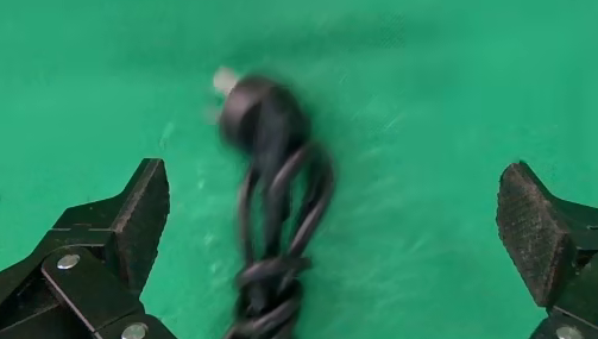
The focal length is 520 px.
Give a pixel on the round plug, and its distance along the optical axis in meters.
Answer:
(249,102), 0.222 meters

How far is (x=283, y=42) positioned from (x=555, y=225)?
0.14 metres

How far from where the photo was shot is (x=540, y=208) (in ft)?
0.43

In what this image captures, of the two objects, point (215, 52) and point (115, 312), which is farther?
point (215, 52)

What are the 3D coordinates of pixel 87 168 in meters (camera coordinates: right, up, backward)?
(-0.104, 0.001, -0.256)

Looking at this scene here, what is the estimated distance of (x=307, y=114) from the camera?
0.23 m

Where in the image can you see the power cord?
[272, 215]

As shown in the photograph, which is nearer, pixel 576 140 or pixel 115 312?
pixel 115 312

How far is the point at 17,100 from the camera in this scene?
251 millimetres

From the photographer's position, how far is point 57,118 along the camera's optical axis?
25.1 cm

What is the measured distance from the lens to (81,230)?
0.392 ft

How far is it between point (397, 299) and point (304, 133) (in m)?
0.10

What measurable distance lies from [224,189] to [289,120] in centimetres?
5.2

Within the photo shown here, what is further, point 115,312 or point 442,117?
point 442,117

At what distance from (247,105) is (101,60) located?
0.08 m

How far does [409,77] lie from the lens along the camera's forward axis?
0.23 meters

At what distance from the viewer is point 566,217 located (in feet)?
0.41

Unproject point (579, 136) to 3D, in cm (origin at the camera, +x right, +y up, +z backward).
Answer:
(12.7, 1.5, -23.2)

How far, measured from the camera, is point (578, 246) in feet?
0.37
